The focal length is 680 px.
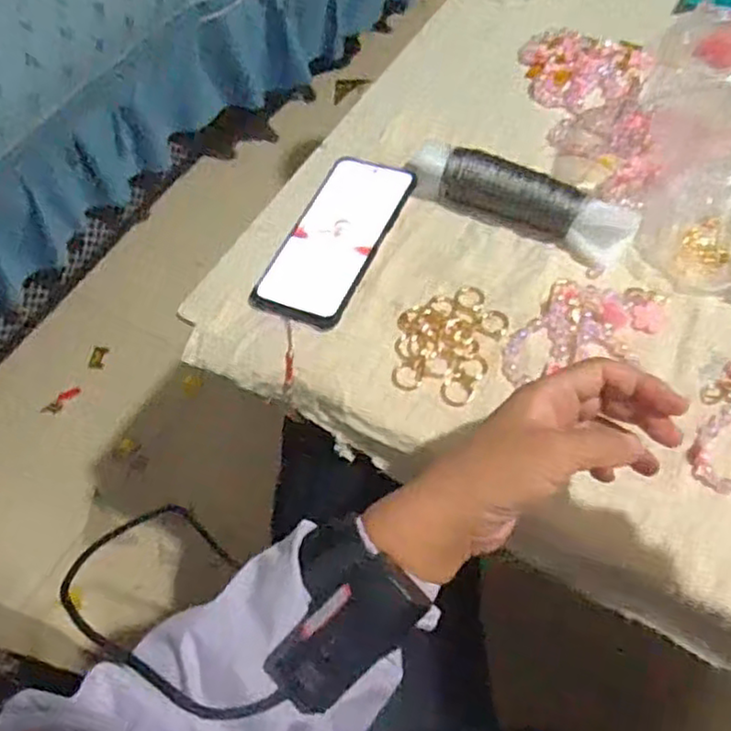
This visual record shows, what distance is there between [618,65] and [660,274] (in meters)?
0.239

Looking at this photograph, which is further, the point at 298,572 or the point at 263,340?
the point at 263,340

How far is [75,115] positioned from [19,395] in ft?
1.505

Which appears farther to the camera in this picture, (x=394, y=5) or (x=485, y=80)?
(x=394, y=5)

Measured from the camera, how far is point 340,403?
1.612 ft

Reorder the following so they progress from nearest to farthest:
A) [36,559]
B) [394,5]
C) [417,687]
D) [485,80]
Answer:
[417,687]
[485,80]
[36,559]
[394,5]

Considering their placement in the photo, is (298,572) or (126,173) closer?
(298,572)

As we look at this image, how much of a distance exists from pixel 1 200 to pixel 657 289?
31.29 inches

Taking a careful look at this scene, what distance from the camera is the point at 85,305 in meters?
1.175

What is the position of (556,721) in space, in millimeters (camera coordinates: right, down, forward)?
(148, 277, 532)

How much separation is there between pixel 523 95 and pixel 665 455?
0.353 metres

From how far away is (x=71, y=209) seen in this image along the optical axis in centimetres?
99.0

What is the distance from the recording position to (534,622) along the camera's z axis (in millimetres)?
568

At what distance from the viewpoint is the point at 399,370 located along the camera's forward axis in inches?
19.64

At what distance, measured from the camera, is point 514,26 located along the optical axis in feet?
2.230

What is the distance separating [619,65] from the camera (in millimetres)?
635

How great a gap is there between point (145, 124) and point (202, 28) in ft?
0.554

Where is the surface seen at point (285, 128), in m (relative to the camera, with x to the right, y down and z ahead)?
(-0.163, -0.482, 1.386)

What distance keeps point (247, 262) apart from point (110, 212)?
66.8 centimetres

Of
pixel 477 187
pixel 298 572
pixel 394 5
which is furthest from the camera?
pixel 394 5

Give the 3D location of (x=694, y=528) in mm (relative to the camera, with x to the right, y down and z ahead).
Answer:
(207, 103, 430)

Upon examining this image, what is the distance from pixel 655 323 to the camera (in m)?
0.500

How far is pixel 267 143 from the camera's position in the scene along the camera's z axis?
1.380 meters
